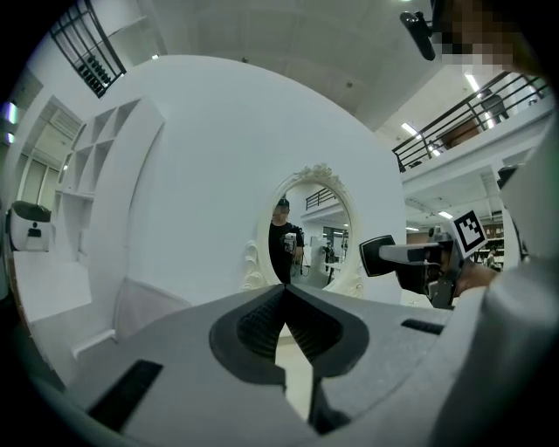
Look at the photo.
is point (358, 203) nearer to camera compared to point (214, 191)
no
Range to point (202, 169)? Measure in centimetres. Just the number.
62.0
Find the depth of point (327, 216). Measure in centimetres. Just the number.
69.9
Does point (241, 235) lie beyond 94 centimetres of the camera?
no
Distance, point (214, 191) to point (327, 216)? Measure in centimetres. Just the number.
60.8
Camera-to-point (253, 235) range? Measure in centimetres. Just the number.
62.2
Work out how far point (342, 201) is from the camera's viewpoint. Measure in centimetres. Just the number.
68.5
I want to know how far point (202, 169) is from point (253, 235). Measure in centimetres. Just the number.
45.0
